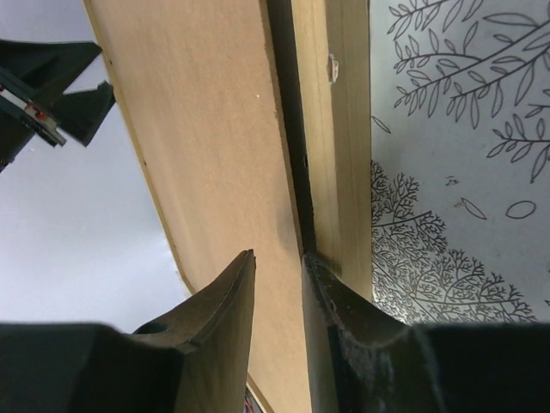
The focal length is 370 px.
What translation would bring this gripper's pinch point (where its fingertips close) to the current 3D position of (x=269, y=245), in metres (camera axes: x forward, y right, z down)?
(0.039, -0.003, 0.000)

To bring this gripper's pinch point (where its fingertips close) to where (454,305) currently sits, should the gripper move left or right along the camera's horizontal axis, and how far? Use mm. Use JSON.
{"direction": "right", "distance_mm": 55}

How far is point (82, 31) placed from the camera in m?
0.489

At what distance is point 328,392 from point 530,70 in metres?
0.073

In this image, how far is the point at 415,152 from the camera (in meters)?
0.106

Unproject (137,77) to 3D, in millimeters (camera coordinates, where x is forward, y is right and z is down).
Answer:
(320, -118, -111)

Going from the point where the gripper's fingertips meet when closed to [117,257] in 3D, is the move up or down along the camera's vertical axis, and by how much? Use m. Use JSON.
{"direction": "down", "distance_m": 0.075}

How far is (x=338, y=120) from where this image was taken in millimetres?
111

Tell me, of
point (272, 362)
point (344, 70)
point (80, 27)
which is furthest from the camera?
point (80, 27)

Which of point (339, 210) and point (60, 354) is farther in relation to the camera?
point (339, 210)

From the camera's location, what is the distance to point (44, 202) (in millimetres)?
573

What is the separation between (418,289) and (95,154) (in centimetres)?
56.6

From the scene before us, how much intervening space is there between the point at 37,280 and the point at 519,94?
732 millimetres

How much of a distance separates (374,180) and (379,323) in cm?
6.3

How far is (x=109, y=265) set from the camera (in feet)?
2.259

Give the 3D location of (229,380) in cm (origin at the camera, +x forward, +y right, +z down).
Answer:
(8.1, -1.0, 3.8)

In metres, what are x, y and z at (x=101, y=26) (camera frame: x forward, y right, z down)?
(0.371, -0.173, -0.180)

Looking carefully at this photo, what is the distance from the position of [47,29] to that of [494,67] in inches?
21.70

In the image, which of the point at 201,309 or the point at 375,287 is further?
the point at 375,287

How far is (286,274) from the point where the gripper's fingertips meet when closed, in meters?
0.036

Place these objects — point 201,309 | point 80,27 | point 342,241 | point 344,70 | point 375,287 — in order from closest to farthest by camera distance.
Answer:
point 201,309 → point 344,70 → point 342,241 → point 375,287 → point 80,27

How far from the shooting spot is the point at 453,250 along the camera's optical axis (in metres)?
0.106

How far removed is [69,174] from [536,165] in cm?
62.0

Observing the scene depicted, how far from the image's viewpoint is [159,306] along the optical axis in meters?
0.799

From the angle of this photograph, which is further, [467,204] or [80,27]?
[80,27]

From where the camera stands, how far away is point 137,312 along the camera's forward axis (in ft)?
2.542

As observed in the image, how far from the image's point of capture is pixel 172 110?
26.2 cm
